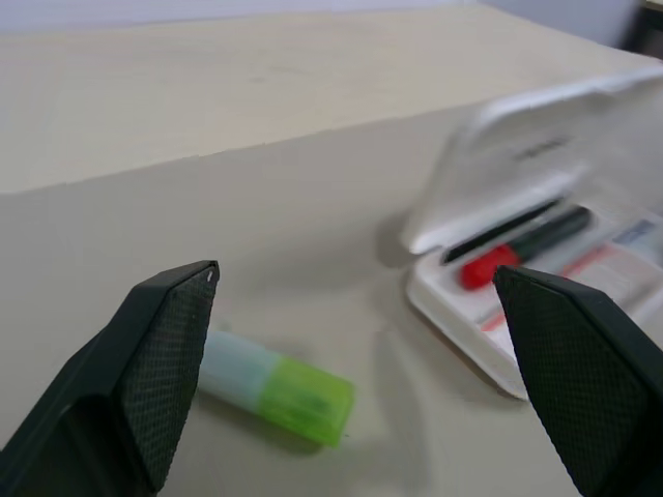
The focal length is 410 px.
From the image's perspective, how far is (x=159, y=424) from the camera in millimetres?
67

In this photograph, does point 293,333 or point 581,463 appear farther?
point 293,333

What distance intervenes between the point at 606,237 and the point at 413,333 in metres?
0.159

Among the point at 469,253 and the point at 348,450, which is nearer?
the point at 348,450

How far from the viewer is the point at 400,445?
14.8 cm

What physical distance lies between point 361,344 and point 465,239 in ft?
0.311

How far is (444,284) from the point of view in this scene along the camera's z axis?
203 millimetres

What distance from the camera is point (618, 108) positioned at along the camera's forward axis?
0.219 meters

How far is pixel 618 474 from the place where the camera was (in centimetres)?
6.1

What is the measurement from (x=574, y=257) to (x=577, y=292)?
0.191 m

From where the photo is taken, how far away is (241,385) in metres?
0.150

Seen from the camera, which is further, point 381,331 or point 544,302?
point 381,331

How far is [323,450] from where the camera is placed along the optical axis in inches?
5.71

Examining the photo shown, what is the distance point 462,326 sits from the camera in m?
0.187

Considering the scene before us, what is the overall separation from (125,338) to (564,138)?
0.755 ft

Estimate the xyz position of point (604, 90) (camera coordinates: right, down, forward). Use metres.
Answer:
(0.129, -0.076, 0.188)

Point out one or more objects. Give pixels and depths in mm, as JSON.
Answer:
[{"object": "green marker", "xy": [275, 384], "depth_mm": 150}]

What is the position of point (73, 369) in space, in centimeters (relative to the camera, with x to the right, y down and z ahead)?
(-3.8, 1.7, 6.0)
